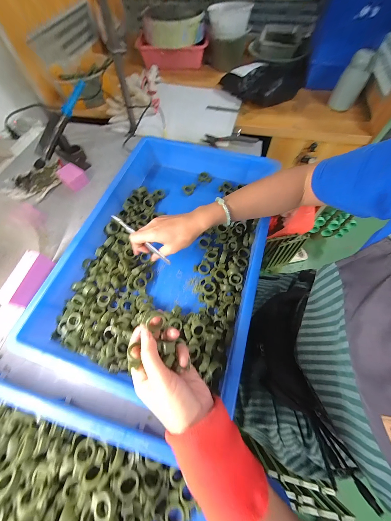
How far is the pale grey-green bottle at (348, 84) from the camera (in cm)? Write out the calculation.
Edge pixels: (372, 49), (334, 110)
Actual size ≈ 23.1 cm
Size in pixels = √((372 − 334)² + (110 − 49)²) = 72 px
Focal length ≈ 190 px
Depth = focal length × actual size / size in pixels = 190 × 23.1 / 72 = 61.0 cm
